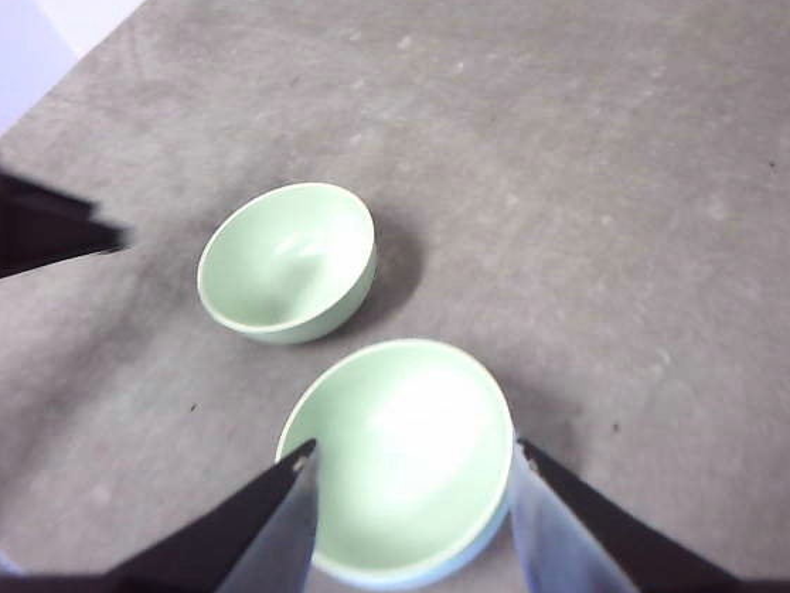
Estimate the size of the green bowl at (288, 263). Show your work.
Physical size ≈ 13.4 cm
Opposite edges: (199, 272), (375, 256)
Size in the image = √((375 − 199)² + (272 − 256)²) = 177 px
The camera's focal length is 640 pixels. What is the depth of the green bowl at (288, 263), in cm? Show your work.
Depth = focal length × physical size ÷ size in the image = 640 × 13.4 ÷ 177 = 48.5 cm
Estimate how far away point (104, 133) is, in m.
0.710
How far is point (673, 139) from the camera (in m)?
0.502
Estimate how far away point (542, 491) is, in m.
0.108
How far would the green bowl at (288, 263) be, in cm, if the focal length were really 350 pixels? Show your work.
Depth = focal length × physical size ÷ size in the image = 350 × 13.4 ÷ 177 = 26.5 cm
